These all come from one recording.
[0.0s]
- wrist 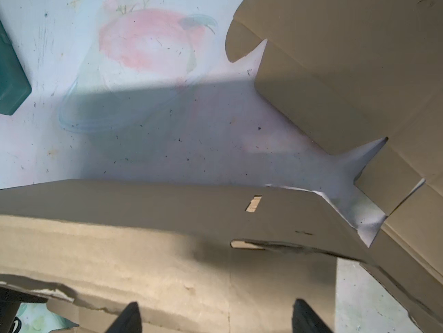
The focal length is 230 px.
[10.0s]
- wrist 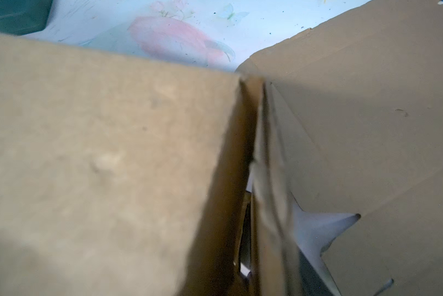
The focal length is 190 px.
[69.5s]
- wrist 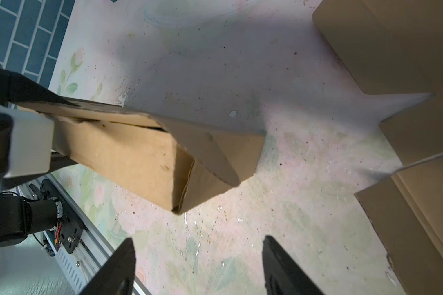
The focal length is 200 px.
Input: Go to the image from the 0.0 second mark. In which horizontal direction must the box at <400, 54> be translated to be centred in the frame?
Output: left
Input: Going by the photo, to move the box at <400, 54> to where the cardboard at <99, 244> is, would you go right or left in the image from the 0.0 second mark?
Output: left
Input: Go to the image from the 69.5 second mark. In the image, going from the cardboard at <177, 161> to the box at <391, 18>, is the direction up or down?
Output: up
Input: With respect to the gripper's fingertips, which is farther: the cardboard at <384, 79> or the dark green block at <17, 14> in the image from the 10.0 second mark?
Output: the dark green block
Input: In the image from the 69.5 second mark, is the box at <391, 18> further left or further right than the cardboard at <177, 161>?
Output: right
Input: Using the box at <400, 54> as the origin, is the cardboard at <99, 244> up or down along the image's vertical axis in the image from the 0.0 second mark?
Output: down
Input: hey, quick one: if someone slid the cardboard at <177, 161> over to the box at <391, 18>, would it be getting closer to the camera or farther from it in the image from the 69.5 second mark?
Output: farther
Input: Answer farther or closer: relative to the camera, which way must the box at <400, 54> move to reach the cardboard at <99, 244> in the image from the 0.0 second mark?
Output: closer
